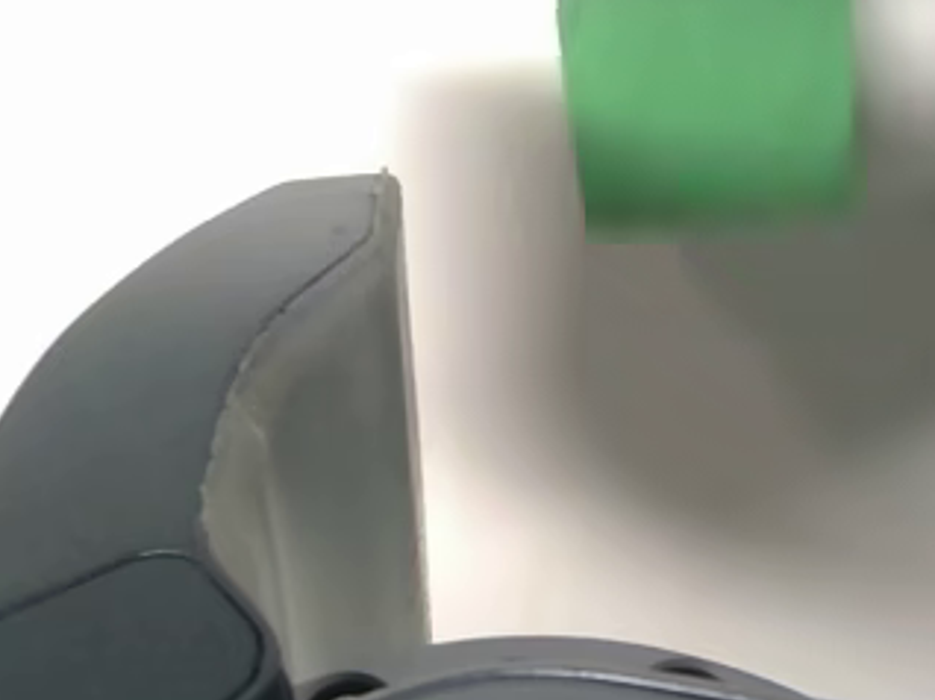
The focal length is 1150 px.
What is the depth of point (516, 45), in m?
0.206
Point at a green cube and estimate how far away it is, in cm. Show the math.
Position in the image: (713, 69)
Edge pixels: (563, 71), (856, 45)
Size in the image = √((856 - 563)² + (71 - 45)²) = 294 px
Physical size ≈ 4.0 cm
Distance = focal length × physical size / size in the image = 1150 × 4.0 / 294 = 15.6 cm
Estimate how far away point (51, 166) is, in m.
0.236
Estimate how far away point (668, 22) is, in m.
0.162
